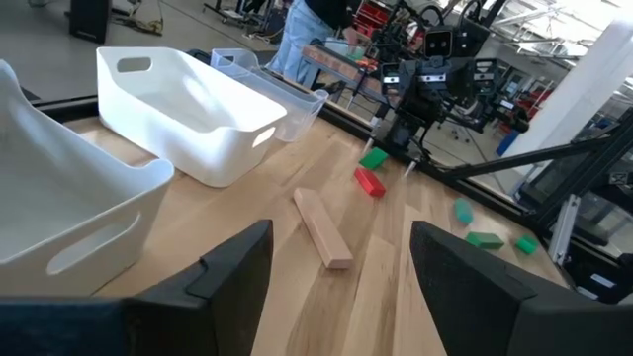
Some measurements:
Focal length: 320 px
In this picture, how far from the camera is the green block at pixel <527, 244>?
23.1 inches
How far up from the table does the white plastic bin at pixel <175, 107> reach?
3.1 inches
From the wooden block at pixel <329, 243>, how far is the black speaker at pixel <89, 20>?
138.9 inches
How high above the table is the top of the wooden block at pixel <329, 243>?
0.6 inches
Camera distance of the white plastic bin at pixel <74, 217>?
9.9 inches
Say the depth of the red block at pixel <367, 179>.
20.8 inches
